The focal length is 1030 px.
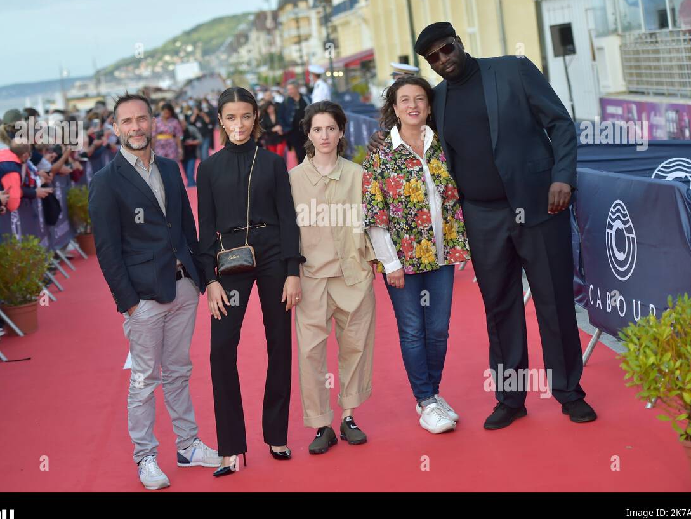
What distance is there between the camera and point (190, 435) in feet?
19.9

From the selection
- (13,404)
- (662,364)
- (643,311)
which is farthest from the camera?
(13,404)

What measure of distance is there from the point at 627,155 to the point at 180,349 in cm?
431

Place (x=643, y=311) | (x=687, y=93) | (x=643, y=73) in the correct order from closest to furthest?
(x=643, y=311) → (x=687, y=93) → (x=643, y=73)

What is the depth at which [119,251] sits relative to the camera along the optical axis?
5534 mm

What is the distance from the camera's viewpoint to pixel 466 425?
6.31 m

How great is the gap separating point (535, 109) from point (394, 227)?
106 centimetres

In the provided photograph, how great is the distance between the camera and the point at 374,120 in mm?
18213

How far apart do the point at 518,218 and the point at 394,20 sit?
46.7 meters

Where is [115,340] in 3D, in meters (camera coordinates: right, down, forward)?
(-2.28, 0.80, 10.17)

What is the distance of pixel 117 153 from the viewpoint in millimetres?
5791

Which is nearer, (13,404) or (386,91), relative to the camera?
(386,91)

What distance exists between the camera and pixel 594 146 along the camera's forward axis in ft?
29.6

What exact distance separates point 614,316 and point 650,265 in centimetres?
70

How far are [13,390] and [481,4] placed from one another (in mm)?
28230

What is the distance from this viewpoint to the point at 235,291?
5.69 m

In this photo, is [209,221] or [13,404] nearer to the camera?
[209,221]

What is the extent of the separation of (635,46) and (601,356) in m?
14.3

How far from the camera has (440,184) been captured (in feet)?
19.9

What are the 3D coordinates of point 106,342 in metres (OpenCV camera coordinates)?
(-2.36, 0.82, 10.12)

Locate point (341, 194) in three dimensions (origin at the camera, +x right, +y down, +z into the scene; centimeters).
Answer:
(-3, -38, 600)

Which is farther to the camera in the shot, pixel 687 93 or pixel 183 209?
pixel 687 93

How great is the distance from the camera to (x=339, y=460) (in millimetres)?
5918
